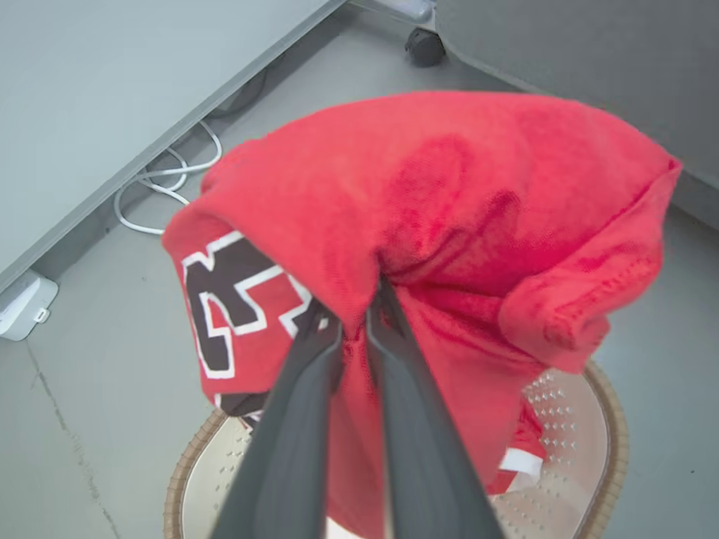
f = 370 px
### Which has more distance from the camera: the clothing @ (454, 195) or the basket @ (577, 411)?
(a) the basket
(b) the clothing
a

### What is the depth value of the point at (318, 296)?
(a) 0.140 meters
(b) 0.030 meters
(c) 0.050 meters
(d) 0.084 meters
d

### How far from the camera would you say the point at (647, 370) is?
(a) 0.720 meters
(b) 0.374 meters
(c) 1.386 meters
b

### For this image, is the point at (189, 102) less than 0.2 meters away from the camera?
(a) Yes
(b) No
b

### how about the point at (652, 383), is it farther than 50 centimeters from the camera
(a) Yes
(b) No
b

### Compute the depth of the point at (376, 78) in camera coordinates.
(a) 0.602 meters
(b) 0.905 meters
a

